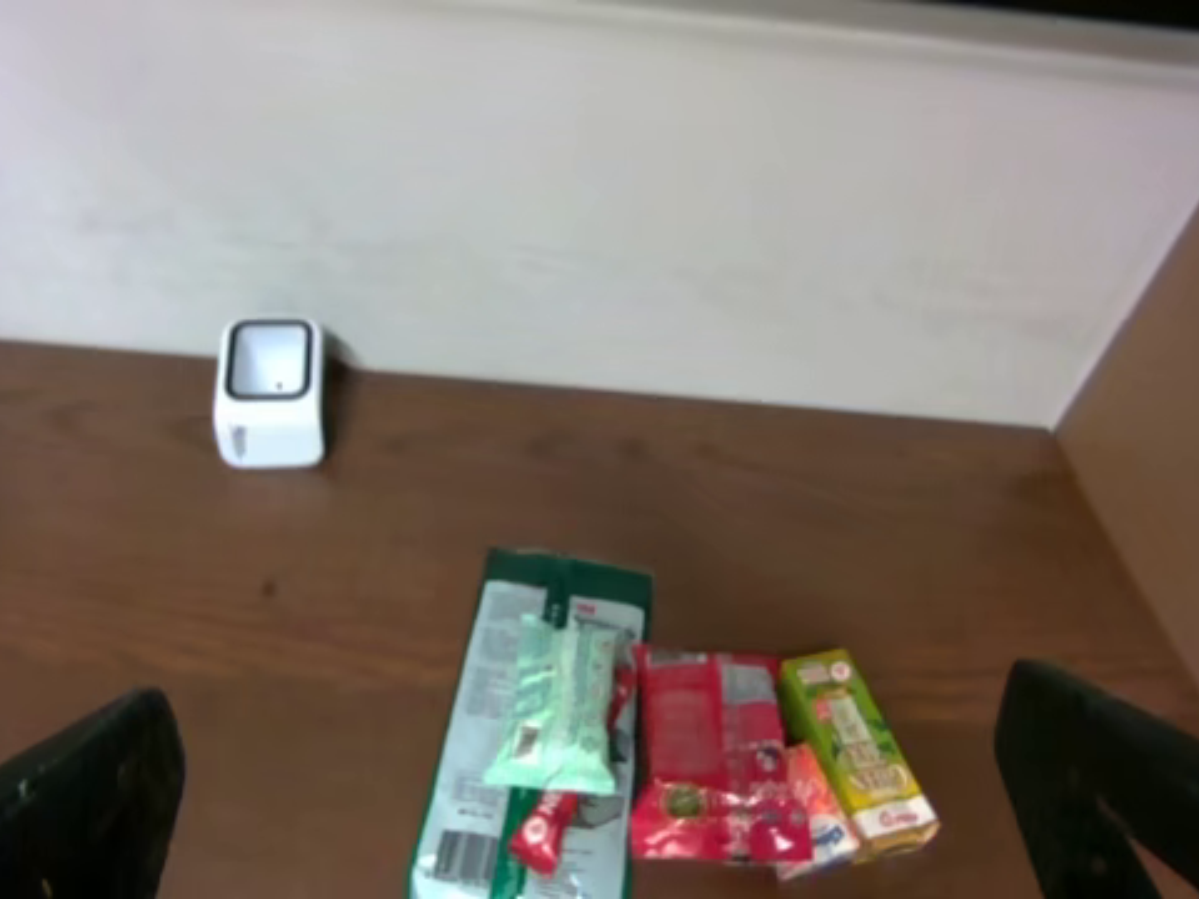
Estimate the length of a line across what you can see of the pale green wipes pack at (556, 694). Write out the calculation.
Actual span ≈ 11.2 cm
Opposite edges: (549, 787), (562, 628)
Span in pixels = √((562 − 549)² + (787 − 628)²) = 160 px
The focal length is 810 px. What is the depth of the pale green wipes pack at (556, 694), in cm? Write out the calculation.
Depth = focal length × actual span ÷ span in pixels = 810 × 11.2 ÷ 160 = 56.7 cm
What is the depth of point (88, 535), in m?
0.659
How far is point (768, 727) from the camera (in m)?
0.543
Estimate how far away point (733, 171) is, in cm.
67.1
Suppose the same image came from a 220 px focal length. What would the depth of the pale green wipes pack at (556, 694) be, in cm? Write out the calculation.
Depth = focal length × actual span ÷ span in pixels = 220 × 11.2 ÷ 160 = 15.4 cm
